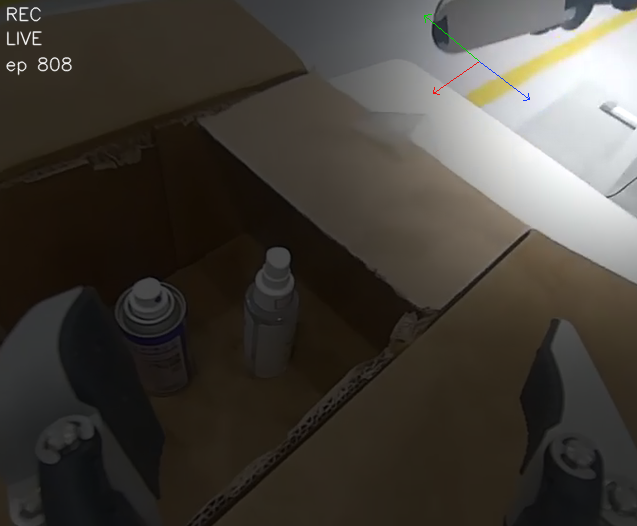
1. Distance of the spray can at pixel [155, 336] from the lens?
28.5 cm.
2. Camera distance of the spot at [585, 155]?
187.2 cm.
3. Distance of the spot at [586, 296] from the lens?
26.7 cm.
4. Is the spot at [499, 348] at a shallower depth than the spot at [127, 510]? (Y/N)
N.
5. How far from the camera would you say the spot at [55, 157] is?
28.8 cm.
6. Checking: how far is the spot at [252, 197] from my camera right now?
44.5 cm.
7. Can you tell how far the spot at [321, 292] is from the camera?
43.3 cm.
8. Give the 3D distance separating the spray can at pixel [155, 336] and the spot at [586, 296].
26.7 cm.
